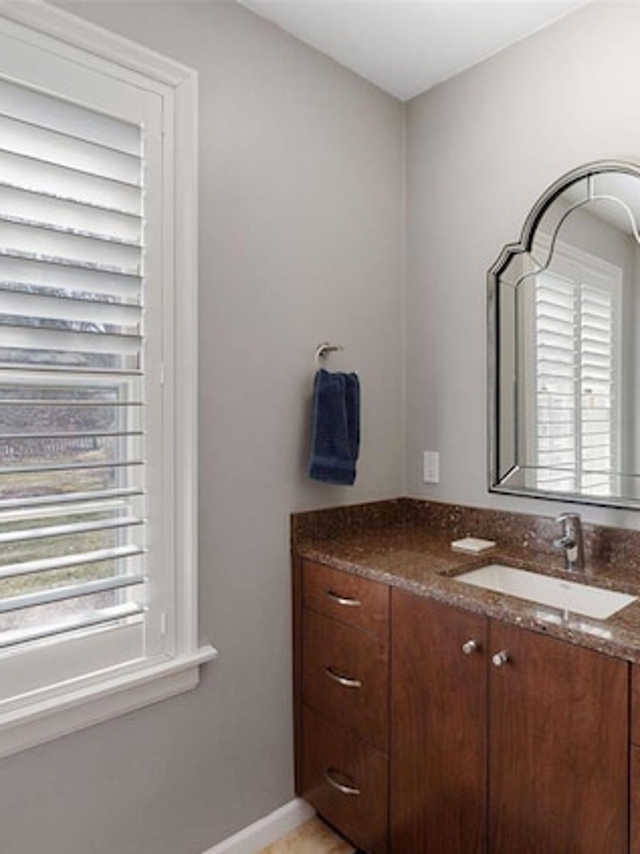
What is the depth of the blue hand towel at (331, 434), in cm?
189.6
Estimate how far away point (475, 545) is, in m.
1.856
